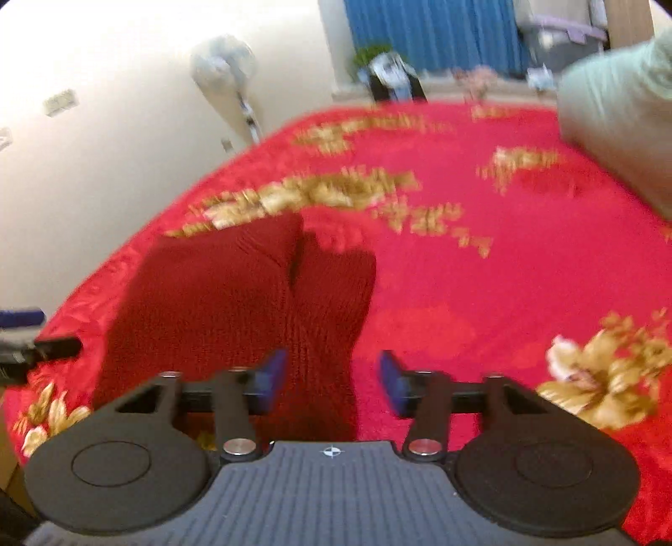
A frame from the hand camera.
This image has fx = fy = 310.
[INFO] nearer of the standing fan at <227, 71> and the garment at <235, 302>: The garment.
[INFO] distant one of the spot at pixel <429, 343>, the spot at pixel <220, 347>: The spot at pixel <429, 343>.
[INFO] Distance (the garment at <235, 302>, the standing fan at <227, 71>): 1.898 m.
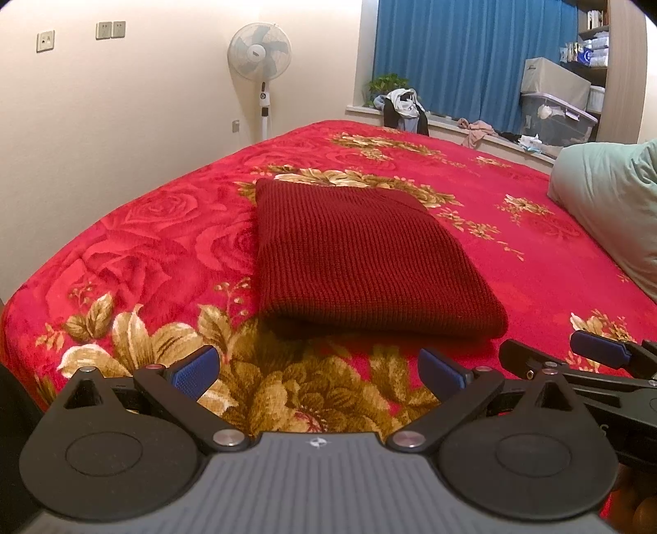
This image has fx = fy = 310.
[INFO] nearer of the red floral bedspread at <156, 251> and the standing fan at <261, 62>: The red floral bedspread.
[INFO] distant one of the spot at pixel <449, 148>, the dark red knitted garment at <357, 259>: The spot at pixel <449, 148>.
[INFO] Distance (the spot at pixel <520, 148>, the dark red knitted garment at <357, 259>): 2.037 m.
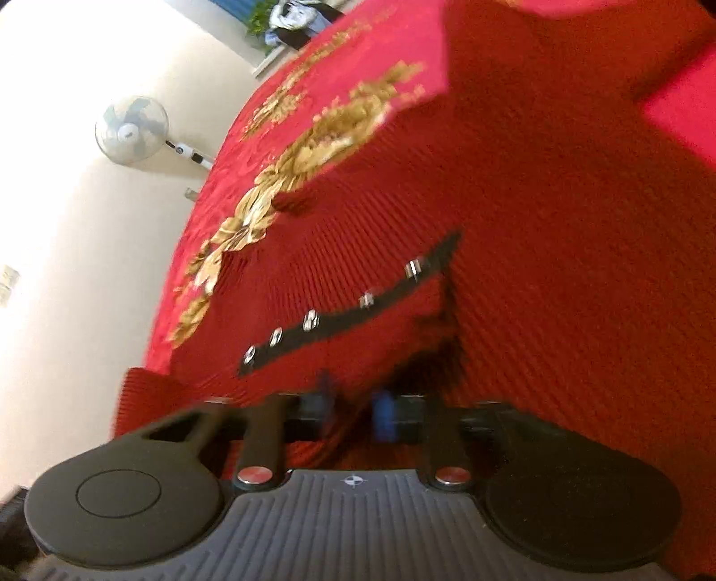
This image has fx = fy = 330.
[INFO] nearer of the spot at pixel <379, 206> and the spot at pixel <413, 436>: The spot at pixel <413, 436>.
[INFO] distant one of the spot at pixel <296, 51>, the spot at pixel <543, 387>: The spot at pixel <296, 51>.
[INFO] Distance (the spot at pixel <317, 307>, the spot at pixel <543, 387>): 0.148 m.
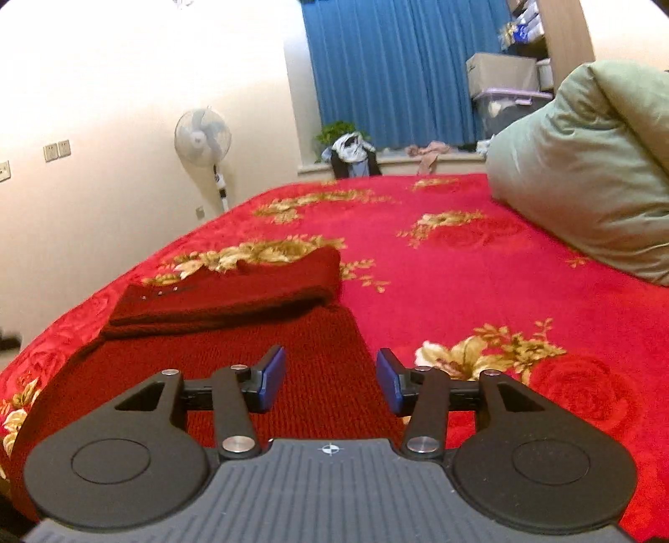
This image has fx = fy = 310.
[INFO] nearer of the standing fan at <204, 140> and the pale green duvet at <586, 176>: The pale green duvet.
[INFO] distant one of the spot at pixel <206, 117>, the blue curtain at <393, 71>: The blue curtain at <393, 71>.
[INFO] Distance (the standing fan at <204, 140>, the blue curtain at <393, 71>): 1.599 m.
